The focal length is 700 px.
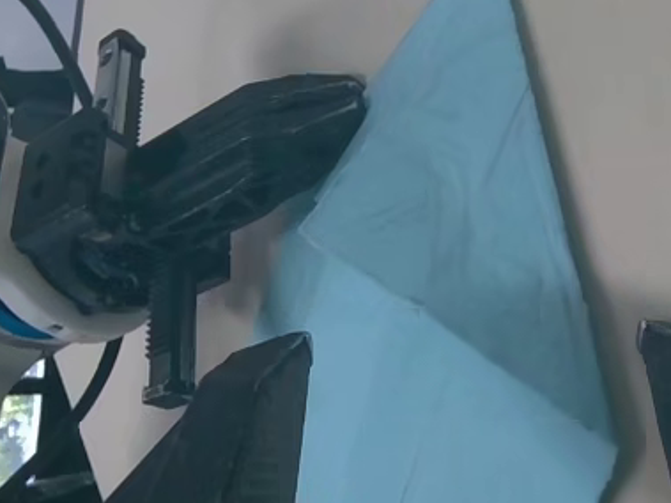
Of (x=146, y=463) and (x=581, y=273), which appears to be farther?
(x=581, y=273)

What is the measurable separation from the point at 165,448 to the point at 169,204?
0.440 feet

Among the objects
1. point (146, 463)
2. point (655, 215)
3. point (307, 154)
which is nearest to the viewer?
point (146, 463)

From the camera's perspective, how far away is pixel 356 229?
186 millimetres

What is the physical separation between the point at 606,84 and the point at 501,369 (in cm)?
5.4

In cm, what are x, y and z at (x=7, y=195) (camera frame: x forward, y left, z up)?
(21.3, 9.4, 1.6)

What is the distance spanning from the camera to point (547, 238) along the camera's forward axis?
0.119 metres

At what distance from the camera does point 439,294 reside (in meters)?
0.144

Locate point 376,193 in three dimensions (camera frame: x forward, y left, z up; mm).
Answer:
(178, -11, 15)

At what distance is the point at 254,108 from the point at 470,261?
80mm

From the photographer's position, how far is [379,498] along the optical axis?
15.8 cm

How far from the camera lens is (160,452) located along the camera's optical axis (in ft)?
0.236

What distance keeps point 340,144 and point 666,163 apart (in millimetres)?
98

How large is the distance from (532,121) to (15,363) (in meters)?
0.221

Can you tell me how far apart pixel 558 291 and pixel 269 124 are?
0.095 m

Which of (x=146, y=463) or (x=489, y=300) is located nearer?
(x=146, y=463)

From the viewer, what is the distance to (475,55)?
0.147 metres

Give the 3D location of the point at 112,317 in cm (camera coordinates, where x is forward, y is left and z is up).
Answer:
(23.2, 7.1, -2.2)

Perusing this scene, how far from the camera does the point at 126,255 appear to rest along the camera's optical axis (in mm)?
214

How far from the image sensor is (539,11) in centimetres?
13.3

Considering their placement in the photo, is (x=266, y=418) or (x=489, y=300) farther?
(x=489, y=300)

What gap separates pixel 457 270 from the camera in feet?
0.457

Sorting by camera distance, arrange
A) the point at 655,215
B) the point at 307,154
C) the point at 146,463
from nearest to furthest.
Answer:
the point at 146,463
the point at 655,215
the point at 307,154
